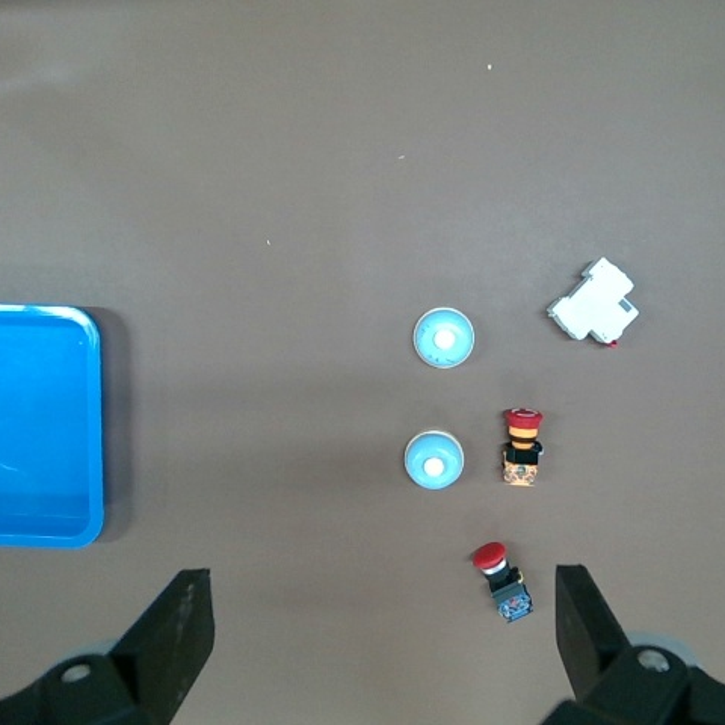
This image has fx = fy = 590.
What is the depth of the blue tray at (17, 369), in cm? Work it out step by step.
Physical size ≈ 26.1 cm
Edges: (19, 305), (19, 544)
Size in the image = 544 − 305 = 239 px
Depth = focal length × physical size ÷ size in the image = 590 × 26.1 ÷ 239 = 64.4 cm
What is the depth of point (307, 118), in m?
0.607
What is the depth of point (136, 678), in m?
0.112
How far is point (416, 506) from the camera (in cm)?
64.2
